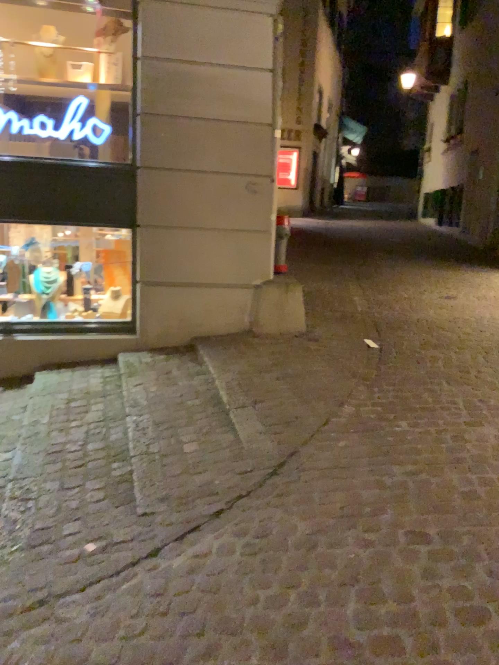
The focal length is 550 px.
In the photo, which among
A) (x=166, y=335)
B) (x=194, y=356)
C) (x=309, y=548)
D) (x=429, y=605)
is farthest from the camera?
(x=166, y=335)

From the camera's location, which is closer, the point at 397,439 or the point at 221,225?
the point at 397,439

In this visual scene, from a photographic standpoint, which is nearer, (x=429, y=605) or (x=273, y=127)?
(x=429, y=605)

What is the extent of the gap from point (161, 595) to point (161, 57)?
3.92 m

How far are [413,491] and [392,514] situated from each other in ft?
0.70

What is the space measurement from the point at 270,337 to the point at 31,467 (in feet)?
7.42

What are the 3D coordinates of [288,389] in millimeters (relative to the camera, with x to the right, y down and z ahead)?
(269, 433, 3715)

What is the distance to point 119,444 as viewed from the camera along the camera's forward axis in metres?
3.19

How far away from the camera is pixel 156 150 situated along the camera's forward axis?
14.8ft

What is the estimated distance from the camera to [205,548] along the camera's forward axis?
87.8 inches

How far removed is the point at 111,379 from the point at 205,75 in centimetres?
253

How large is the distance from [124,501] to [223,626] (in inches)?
38.8

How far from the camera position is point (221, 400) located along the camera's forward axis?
142 inches

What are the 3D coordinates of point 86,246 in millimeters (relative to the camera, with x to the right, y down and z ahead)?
(-1396, -673, 4742)

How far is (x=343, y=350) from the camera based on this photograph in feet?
14.4

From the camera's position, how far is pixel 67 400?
3893 mm

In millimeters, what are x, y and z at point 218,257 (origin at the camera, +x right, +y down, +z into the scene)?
(-261, -589, 4789)

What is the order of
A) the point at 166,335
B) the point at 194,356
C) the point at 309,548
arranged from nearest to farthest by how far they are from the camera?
the point at 309,548, the point at 194,356, the point at 166,335

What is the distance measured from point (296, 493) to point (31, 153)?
11.4 ft

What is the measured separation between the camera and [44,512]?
2590 mm

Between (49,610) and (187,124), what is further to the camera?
(187,124)

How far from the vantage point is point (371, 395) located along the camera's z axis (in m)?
3.61

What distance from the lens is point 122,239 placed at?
4.73 metres
